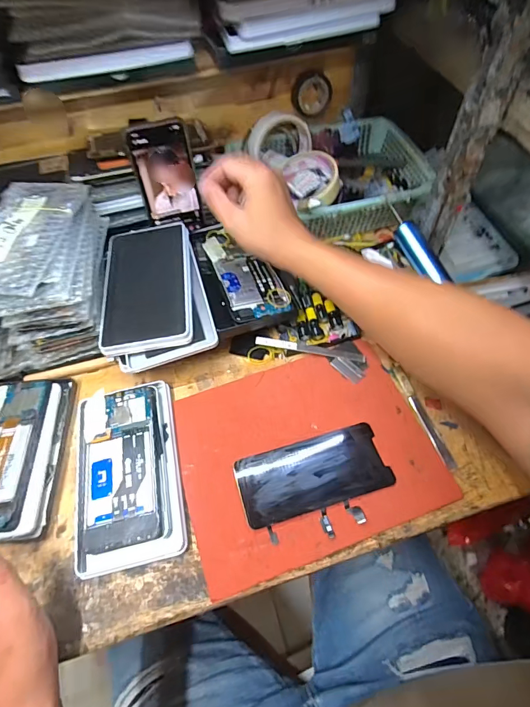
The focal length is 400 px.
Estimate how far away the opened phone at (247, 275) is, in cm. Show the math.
Opposite edges: (222, 229), (262, 318)
Real span parallel to the image plane: about 12.5 cm
Apparent span = sqrt((262 - 222)^2 + (318 - 229)^2) = 98 px
Depth = focal length * real span / apparent span = 400 * 12.5 / 98 = 51.0 cm
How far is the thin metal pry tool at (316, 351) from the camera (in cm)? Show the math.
Opposite edges: (255, 341), (364, 358)
Real span parallel to the image plane: about 13.3 cm
Apparent span = sqrt((364 - 255)^2 + (358 - 341)^2) = 110 px
Depth = focal length * real span / apparent span = 400 * 13.3 / 110 = 48.4 cm
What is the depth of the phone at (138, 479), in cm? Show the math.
Opposite edges: (110, 392), (132, 568)
Real span parallel to the image plane: about 18.1 cm
Apparent span = sqrt((132 - 110)^2 + (568 - 392)^2) = 177 px
Depth = focal length * real span / apparent span = 400 * 18.1 / 177 = 40.9 cm
